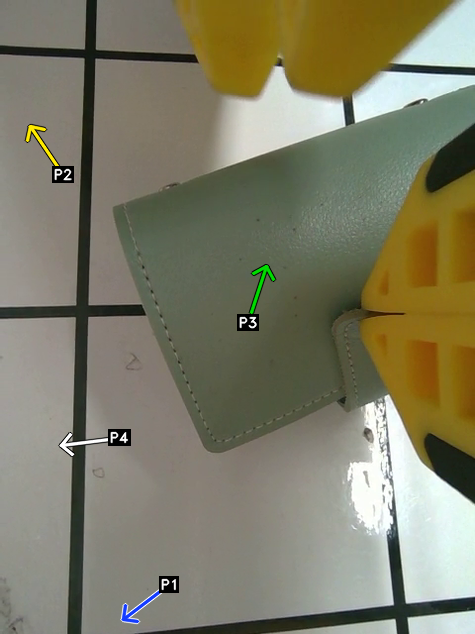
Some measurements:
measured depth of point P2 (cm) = 13.9
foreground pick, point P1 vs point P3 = point P3
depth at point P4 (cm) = 12.2
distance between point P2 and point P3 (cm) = 11.0
